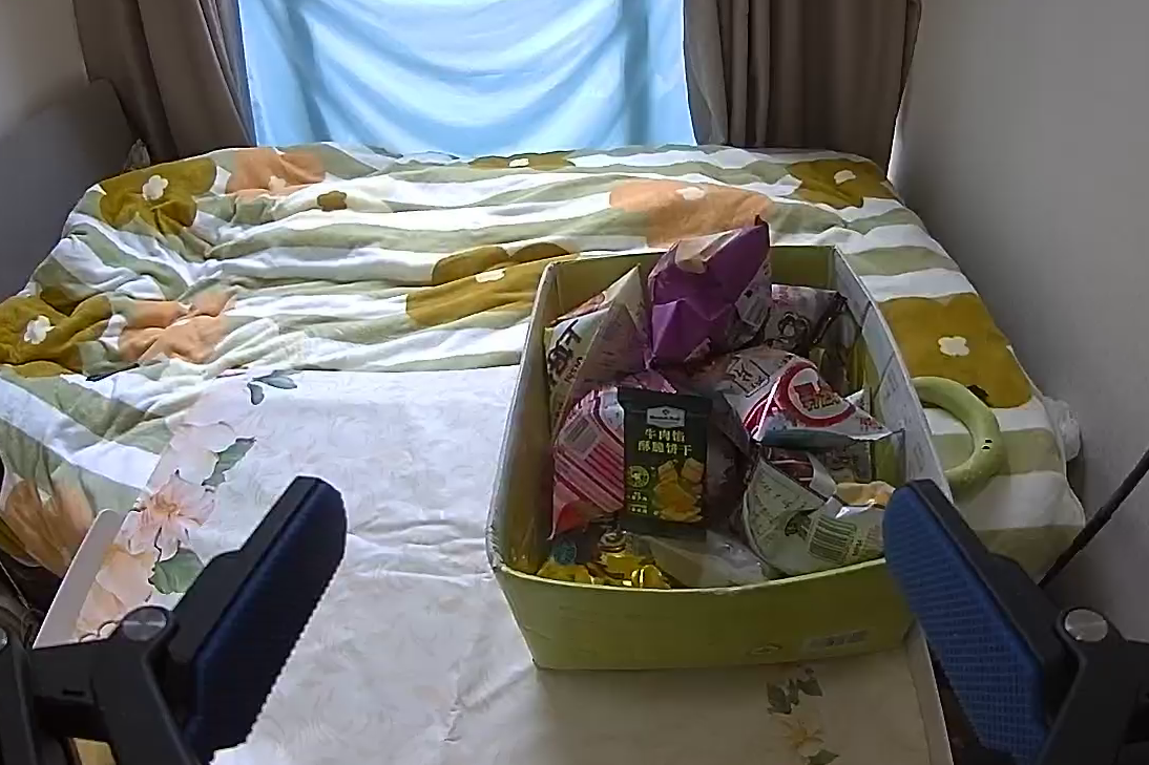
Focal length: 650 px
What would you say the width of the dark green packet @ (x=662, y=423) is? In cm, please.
To grasp the dark green packet @ (x=662, y=423), the gripper must open about 4.5cm.

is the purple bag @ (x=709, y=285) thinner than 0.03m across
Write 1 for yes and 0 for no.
0

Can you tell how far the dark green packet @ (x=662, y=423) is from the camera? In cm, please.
The distance from the camera to the dark green packet @ (x=662, y=423) is 34.8cm.

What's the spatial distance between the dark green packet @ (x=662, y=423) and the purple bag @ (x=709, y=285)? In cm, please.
A string stretched from the dark green packet @ (x=662, y=423) to the purple bag @ (x=709, y=285) would measure 9.9cm.

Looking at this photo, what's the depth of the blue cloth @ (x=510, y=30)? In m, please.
In this image, the depth of the blue cloth @ (x=510, y=30) is roughly 1.570m.

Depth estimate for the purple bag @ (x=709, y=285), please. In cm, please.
The range from the camera to the purple bag @ (x=709, y=285) is 40.1cm.

